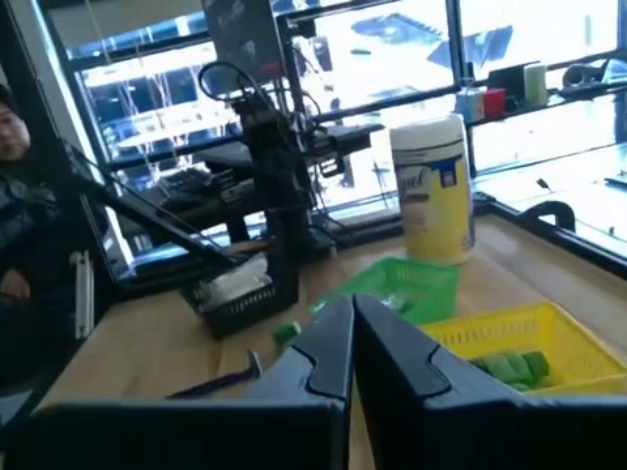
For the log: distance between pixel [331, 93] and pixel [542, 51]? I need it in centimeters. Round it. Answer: 181 cm
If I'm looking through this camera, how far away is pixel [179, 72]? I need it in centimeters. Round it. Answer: 328 cm
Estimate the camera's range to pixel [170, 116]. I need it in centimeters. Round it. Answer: 336 cm
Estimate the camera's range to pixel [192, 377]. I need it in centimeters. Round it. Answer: 50 cm
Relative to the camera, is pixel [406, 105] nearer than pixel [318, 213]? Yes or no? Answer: No
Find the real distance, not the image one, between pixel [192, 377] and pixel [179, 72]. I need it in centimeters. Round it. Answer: 325 cm
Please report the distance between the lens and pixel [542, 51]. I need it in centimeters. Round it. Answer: 350 cm
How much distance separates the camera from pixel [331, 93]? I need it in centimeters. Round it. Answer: 351 cm
